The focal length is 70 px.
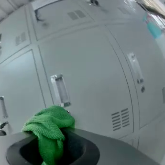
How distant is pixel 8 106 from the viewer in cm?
18.9

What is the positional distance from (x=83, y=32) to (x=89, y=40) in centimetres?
4.4

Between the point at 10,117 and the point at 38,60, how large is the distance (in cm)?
28.0

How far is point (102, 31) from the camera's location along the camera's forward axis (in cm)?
27.7

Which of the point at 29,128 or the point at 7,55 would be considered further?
the point at 7,55

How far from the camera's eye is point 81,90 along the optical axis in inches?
9.24

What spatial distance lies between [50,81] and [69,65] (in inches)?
3.32

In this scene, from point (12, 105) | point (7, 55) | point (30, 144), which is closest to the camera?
point (30, 144)

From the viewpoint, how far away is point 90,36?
0.878ft

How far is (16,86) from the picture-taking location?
0.685ft

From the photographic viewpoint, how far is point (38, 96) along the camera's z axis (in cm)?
21.5

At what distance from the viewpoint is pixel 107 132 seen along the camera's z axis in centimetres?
22.4

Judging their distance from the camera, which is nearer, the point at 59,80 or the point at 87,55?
the point at 59,80

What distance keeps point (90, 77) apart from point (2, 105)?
0.41 meters

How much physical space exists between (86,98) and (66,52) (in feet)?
0.56

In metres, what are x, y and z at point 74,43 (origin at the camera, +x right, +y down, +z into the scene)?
(-0.023, -0.142, 0.256)

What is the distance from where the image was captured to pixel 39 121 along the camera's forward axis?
0.219 ft

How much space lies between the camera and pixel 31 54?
234 mm

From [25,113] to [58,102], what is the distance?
147 mm

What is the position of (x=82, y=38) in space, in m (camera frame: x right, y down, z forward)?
(0.010, -0.164, 0.263)

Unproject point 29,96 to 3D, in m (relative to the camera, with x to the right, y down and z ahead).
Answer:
(-0.190, 0.050, 0.210)

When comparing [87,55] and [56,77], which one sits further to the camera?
[87,55]

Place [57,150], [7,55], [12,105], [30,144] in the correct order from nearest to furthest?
[30,144] → [57,150] → [12,105] → [7,55]
